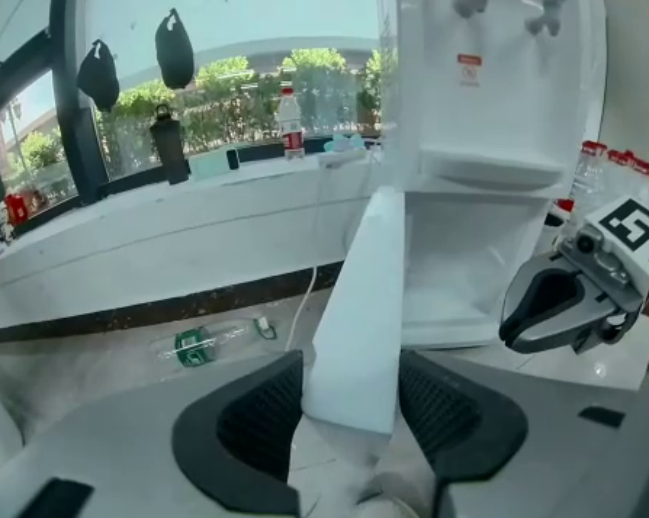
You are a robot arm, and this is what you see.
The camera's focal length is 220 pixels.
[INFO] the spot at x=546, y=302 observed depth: 156 mm.
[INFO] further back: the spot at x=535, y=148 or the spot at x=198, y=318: The spot at x=198, y=318.
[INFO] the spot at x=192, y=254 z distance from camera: 546 mm.
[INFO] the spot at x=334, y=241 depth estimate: 621 mm.
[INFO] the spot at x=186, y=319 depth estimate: 637 mm.
